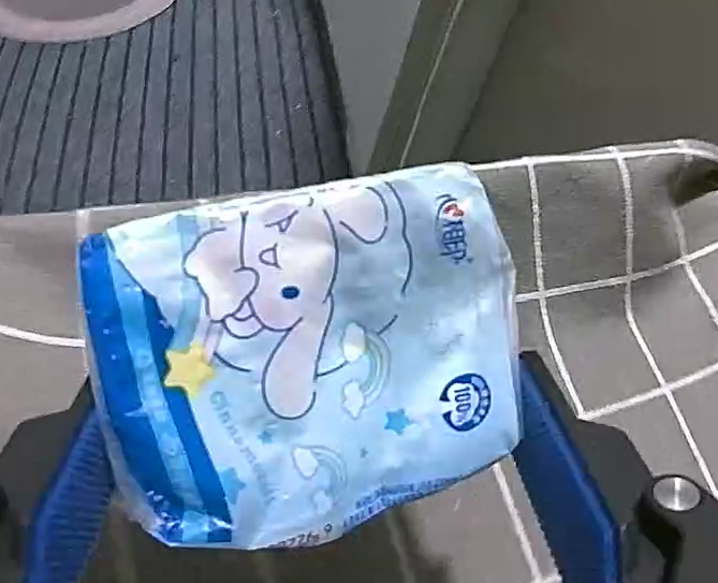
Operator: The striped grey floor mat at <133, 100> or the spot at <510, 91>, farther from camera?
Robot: the striped grey floor mat at <133, 100>
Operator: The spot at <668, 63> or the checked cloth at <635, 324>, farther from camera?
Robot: the spot at <668, 63>
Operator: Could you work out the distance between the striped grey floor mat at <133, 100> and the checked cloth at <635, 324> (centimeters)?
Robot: 76.1 centimeters
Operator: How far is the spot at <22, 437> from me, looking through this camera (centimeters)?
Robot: 8.8 centimeters
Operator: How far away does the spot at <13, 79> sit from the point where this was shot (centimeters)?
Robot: 78.0 centimeters
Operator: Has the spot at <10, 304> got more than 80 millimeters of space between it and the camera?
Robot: yes
